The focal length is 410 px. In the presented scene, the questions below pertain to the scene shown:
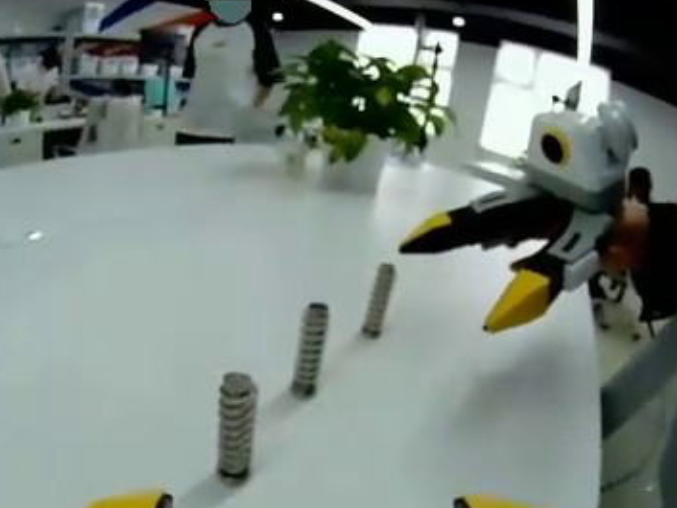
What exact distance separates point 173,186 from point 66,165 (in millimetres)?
382

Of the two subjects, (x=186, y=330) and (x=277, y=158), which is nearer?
(x=186, y=330)

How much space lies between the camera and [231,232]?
48.7 centimetres

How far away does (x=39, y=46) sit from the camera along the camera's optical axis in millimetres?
3097

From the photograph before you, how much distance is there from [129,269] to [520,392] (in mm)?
350

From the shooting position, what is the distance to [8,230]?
0.388m

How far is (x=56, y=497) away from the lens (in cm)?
12.1

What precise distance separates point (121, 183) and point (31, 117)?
9.322 ft

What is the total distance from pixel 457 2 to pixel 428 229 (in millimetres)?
4994

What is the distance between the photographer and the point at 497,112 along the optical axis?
4631 millimetres

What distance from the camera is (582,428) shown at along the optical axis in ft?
0.775

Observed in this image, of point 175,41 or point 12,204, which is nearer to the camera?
point 12,204

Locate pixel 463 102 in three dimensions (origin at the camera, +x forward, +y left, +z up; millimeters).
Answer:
(4837, -1595, 1989)

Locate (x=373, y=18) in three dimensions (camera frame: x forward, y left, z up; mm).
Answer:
(5161, -514, 3432)

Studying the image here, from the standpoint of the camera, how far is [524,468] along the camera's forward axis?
19.4cm

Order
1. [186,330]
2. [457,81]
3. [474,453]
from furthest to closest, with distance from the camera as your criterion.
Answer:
[457,81] > [186,330] > [474,453]

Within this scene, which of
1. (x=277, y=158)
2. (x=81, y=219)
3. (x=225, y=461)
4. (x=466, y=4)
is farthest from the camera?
(x=466, y=4)

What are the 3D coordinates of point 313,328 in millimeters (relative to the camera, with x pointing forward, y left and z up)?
(212, 13, -39)

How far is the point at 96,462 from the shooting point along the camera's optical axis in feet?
0.479

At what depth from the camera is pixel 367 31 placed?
5.373 m

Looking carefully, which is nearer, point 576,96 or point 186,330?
point 186,330

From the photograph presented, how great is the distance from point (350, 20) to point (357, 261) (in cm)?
599.3

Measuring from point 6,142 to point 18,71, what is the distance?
2013mm
